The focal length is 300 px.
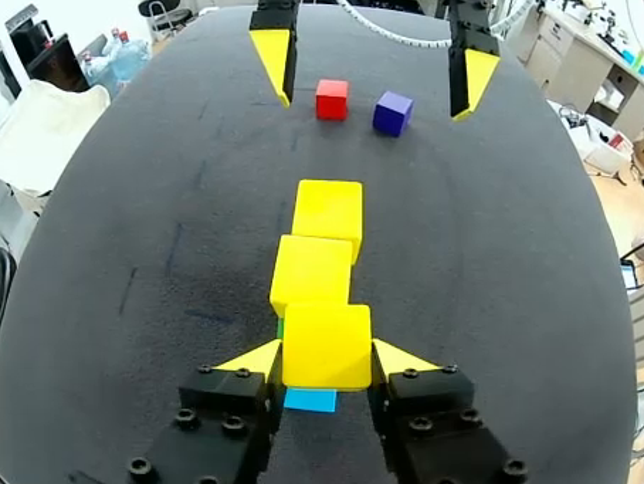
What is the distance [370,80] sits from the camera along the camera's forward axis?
336 mm

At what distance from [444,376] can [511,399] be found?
15.9 cm

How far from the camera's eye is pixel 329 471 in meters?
0.151

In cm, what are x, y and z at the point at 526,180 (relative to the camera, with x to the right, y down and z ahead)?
(22.2, -6.4, 26.4)

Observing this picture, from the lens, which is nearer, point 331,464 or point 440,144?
point 331,464

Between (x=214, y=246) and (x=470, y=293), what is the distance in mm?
202

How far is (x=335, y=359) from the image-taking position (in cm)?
9.9

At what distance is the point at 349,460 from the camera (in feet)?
0.507

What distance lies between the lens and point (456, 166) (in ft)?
0.881

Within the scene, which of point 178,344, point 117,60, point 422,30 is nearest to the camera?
point 178,344

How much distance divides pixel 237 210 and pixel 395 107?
6.93 inches

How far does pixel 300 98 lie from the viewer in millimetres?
313

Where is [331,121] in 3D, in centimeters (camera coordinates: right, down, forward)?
(0.9, -12.5, 29.4)

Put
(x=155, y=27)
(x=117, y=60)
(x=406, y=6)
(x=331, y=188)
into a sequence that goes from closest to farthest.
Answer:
(x=331, y=188) < (x=117, y=60) < (x=155, y=27) < (x=406, y=6)

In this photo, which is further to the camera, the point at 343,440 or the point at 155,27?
the point at 155,27

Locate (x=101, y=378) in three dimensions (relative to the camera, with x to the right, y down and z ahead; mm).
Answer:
(-173, 109, 169)

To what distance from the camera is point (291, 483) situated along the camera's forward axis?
0.479 ft

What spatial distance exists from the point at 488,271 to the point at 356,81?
0.887 feet

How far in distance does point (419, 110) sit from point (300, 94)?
0.140 meters

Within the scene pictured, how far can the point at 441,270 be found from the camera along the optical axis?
21.7 cm

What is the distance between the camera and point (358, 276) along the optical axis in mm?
215

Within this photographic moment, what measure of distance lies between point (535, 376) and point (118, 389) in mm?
320

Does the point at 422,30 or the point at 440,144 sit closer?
the point at 440,144
